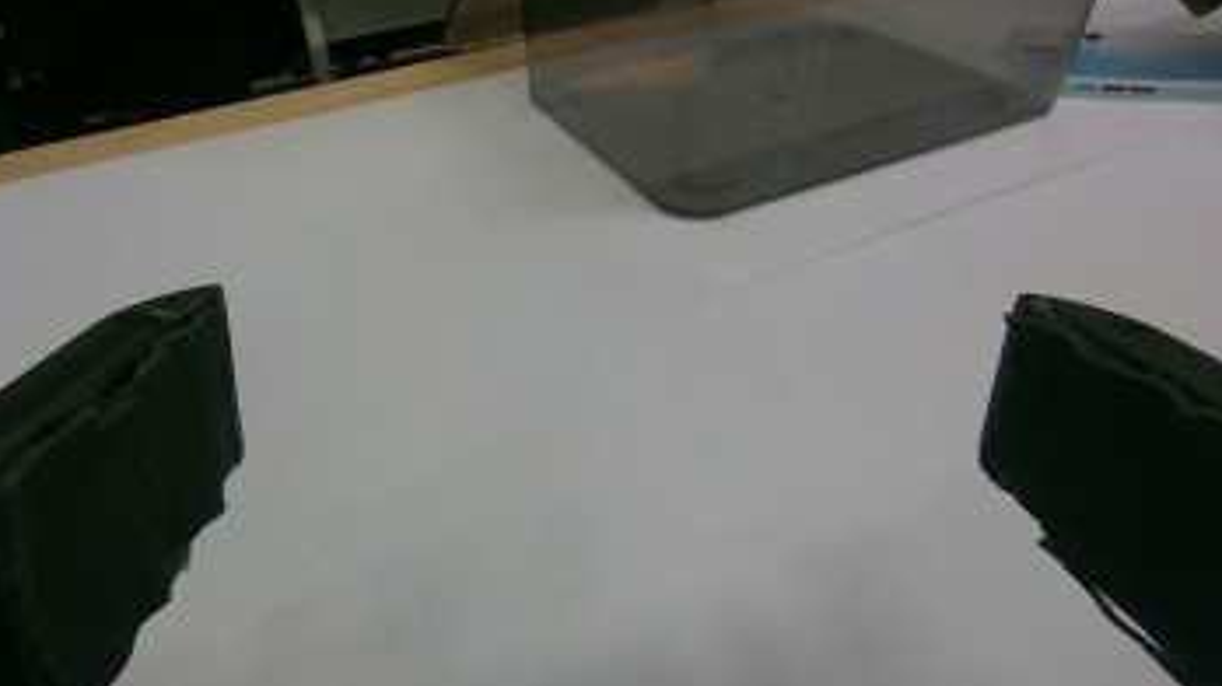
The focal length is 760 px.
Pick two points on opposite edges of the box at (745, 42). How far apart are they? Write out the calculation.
Real span ≈ 25.2 cm
Edge pixels: (531, 50), (1081, 30)
Span in the image = √((1081 − 531)² + (50 − 30)²) = 550 px
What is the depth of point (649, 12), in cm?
27.9
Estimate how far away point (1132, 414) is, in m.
0.07
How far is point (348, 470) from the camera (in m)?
0.22
